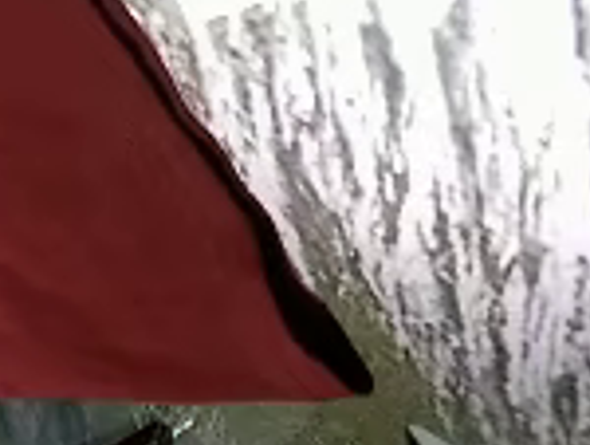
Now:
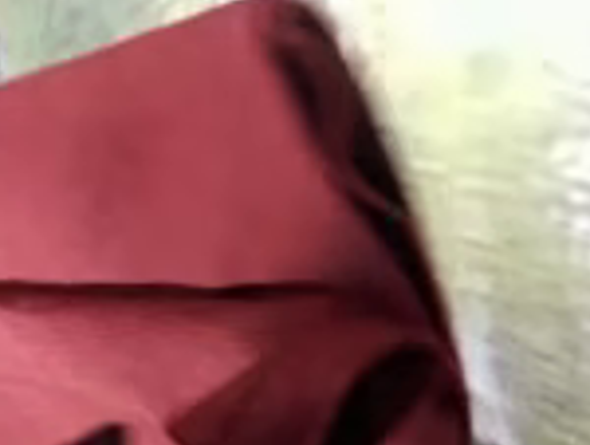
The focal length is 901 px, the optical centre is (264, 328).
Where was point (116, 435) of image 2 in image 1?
on the gripper
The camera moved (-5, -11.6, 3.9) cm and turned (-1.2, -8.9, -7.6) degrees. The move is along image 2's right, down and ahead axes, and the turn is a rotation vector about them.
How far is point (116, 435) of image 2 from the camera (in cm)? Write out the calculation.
Same point in image 1: it moves with the camera, so can't triangulate
Depth by eye ≈ 15.6 cm
